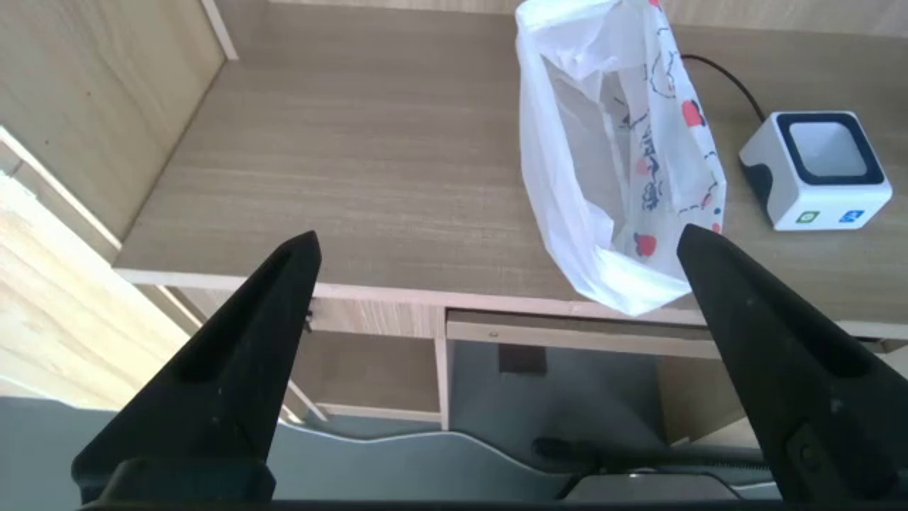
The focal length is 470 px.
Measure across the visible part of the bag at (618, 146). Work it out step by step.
Real size ≈ 17.0 cm
Endpoints: (522, 176), (705, 120)
Size in the image = √((705 - 522)² + (176 - 120)²) = 191 px
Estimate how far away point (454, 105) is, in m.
0.571
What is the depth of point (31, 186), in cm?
37.0
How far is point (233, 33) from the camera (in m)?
0.592
